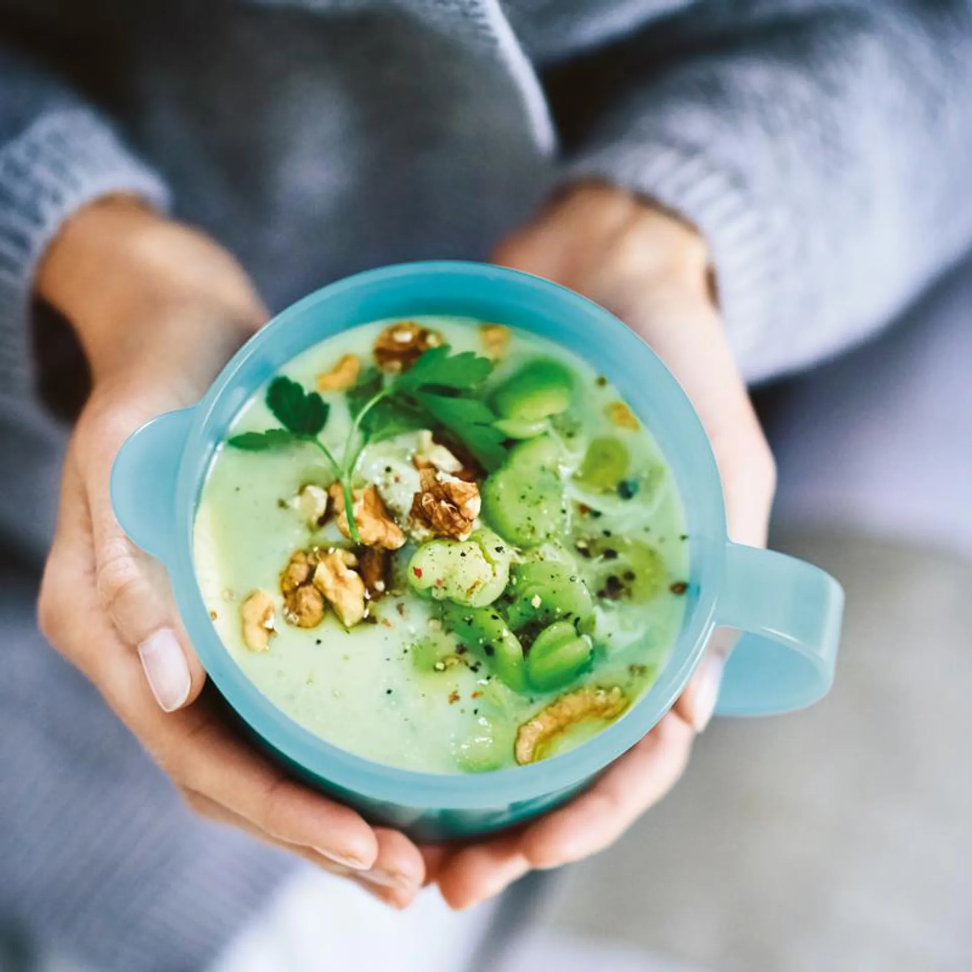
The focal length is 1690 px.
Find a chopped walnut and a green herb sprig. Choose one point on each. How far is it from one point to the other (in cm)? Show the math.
Chopped walnut: pixel (567, 718), depth ≈ 39.3 cm
Green herb sprig: pixel (388, 413), depth ≈ 42.1 cm
Offset across the image ≈ 8.4 cm
Depth offset = 42.1 - 39.3 = 2.8 cm
Distance = √(offset across the image² + depth offset²) = √(8.4² + 2.8²) = 8.9 cm
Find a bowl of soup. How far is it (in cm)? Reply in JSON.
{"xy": [461, 548], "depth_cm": 39.4}
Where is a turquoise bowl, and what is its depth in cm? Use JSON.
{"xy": [717, 571], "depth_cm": 39.5}
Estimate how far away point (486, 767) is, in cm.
38.8
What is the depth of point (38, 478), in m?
0.610
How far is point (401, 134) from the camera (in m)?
0.589
